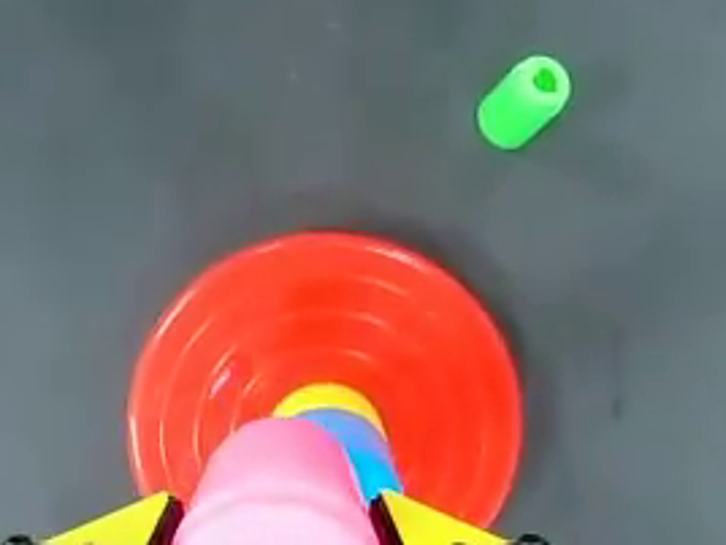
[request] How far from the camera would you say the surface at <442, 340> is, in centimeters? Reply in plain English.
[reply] The distance between the lens and the surface at <442, 340> is 23.0 cm.
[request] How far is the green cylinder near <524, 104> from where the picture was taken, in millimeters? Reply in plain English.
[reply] Measured from the camera, the green cylinder near <524, 104> is 217 mm away.
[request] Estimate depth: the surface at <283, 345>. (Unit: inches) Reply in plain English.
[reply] The distance from the camera to the surface at <283, 345> is 8.9 in.
